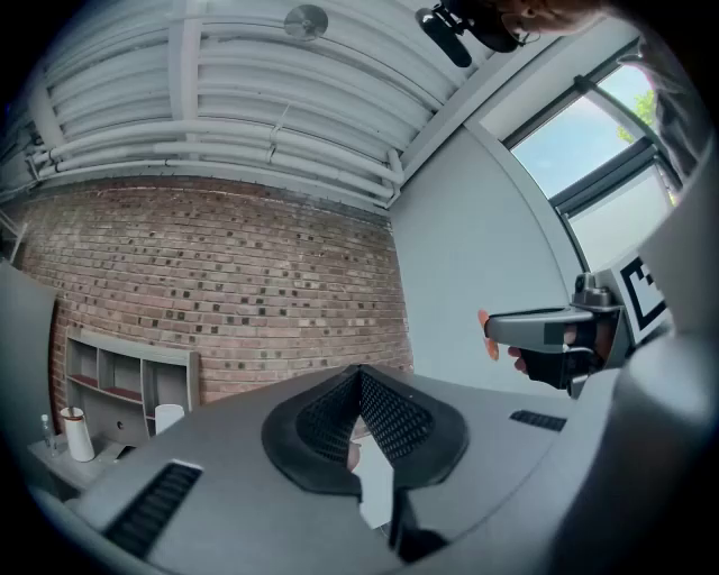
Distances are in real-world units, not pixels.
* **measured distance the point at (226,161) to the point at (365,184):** 1027 mm
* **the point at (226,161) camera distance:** 830 mm
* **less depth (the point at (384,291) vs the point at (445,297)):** the point at (445,297)
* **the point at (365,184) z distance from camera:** 1193 mm
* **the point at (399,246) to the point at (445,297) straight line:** 647 mm
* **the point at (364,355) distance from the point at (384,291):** 510 mm
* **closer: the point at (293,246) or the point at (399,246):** the point at (293,246)
